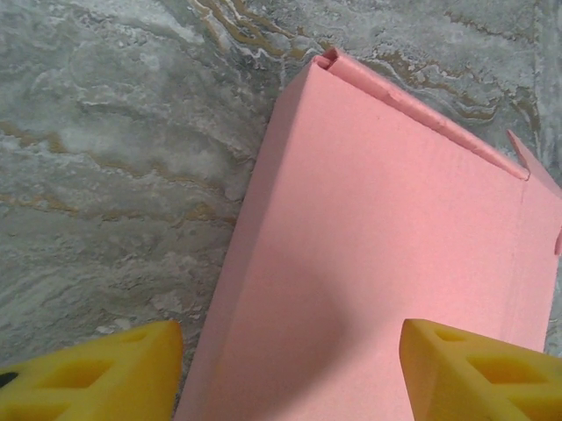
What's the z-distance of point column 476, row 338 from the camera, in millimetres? I'd estimate 76 mm.
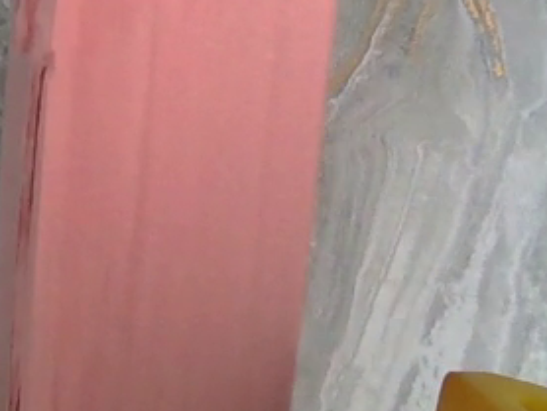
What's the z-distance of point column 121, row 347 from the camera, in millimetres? I'd estimate 104 mm.
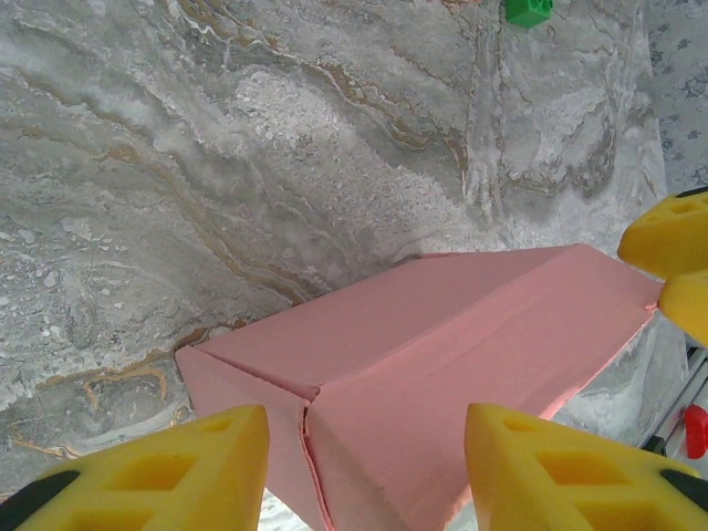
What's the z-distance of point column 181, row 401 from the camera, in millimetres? I'd estimate 184 mm.
